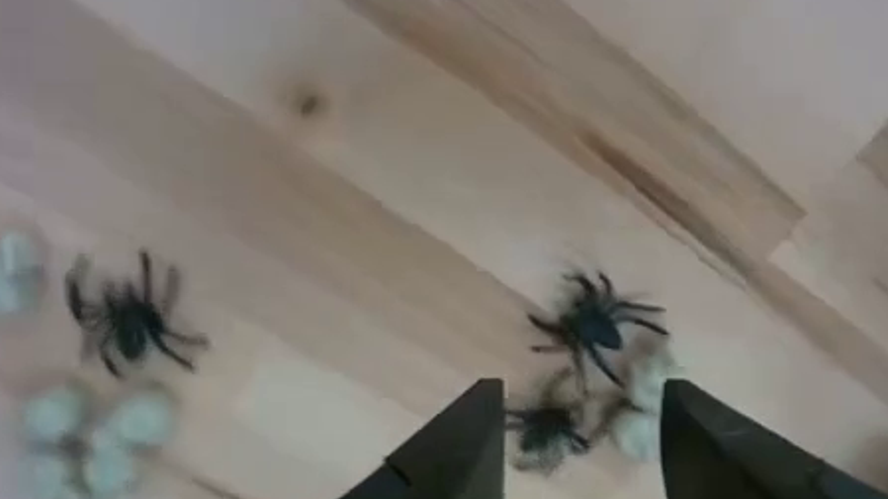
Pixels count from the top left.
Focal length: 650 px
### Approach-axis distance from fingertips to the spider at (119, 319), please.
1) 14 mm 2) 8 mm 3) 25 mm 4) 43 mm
4

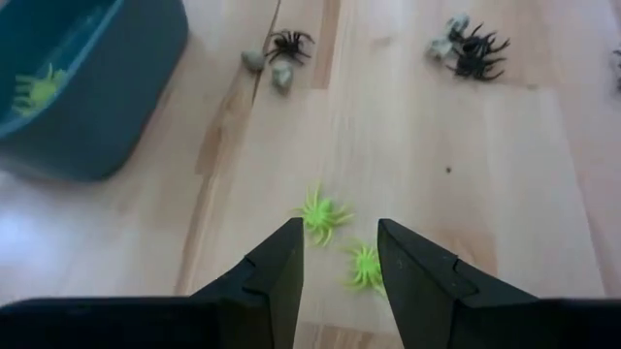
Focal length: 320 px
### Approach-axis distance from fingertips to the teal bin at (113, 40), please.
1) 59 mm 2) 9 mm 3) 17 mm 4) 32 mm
1

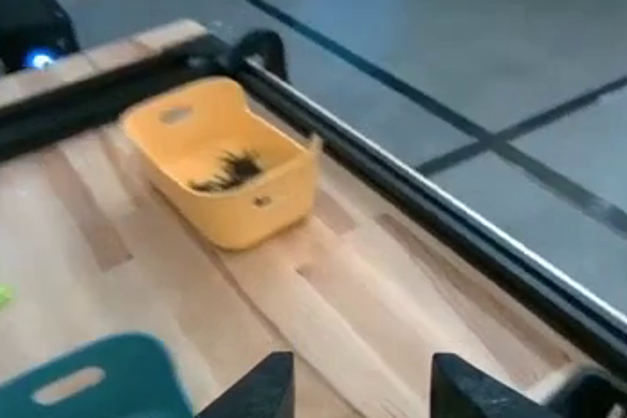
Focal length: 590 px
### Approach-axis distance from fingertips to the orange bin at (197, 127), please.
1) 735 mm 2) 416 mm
2

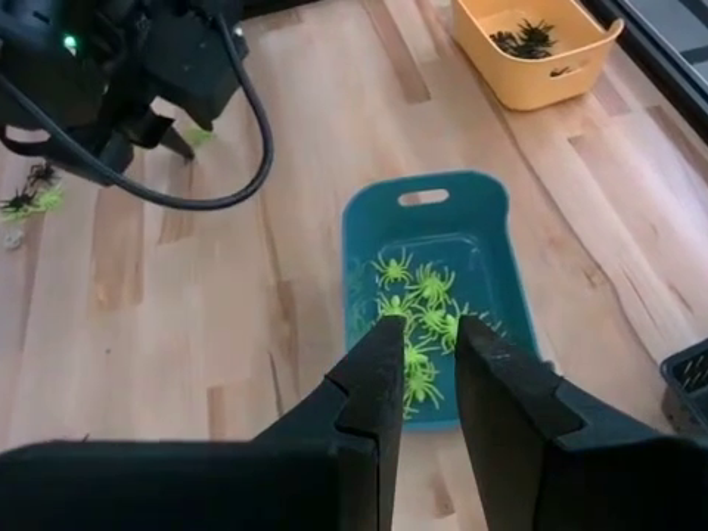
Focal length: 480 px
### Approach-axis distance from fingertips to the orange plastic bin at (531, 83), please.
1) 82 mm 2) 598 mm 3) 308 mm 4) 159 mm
3

